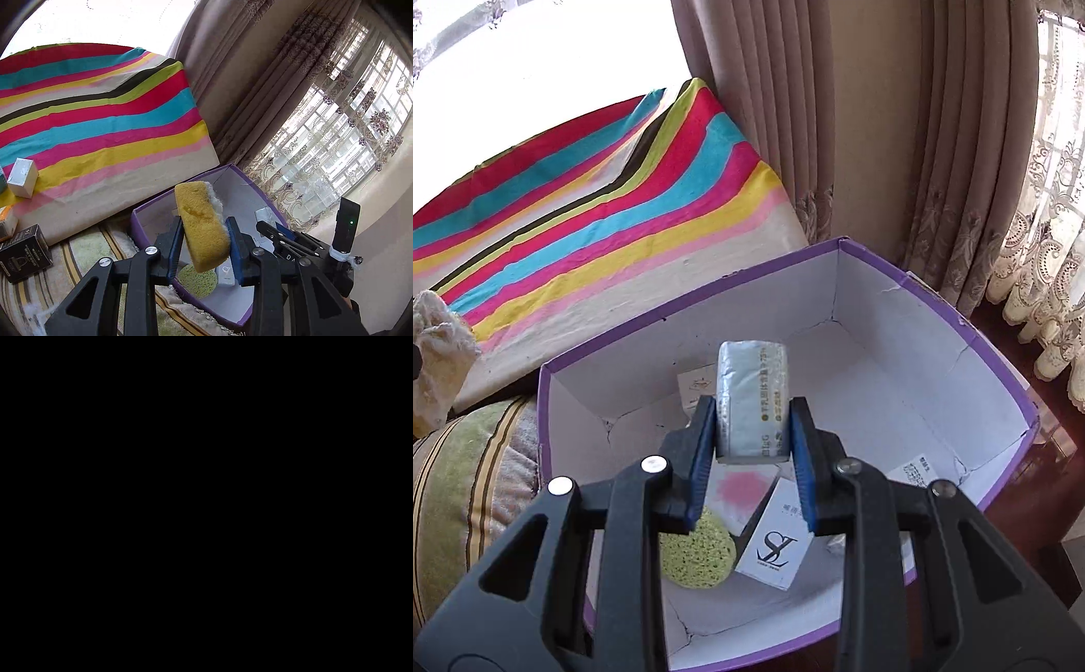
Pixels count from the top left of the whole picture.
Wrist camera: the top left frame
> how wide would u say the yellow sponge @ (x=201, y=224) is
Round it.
I'd estimate 0.03 metres.
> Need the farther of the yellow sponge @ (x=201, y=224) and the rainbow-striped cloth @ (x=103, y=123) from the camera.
The rainbow-striped cloth is the farther one.
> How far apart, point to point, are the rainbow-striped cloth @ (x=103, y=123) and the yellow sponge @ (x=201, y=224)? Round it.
My estimate is 0.32 metres.
